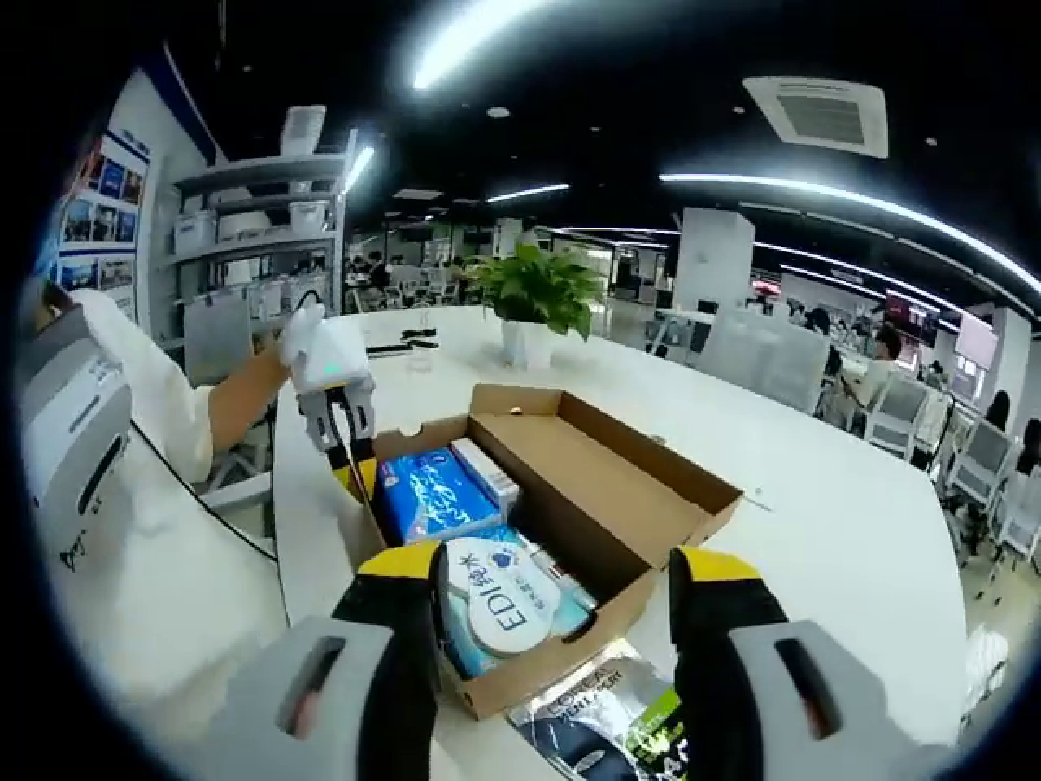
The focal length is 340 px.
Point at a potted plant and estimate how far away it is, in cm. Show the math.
Location: (540, 292)
Edges: (501, 318), (594, 276)
Span in the image = √((594 - 501)² + (318 - 276)²) = 102 px
Actual span ≈ 26.8 cm
Distance from the camera = focal length · actual span / span in the image = 340 · 26.8 / 102 = 89.3 cm
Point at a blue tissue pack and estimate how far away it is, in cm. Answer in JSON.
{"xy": [435, 503], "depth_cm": 31.4}
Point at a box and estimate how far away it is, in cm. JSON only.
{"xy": [612, 500], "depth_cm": 31.5}
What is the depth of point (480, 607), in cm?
20.4
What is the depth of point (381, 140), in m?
2.823
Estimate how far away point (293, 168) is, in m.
1.498
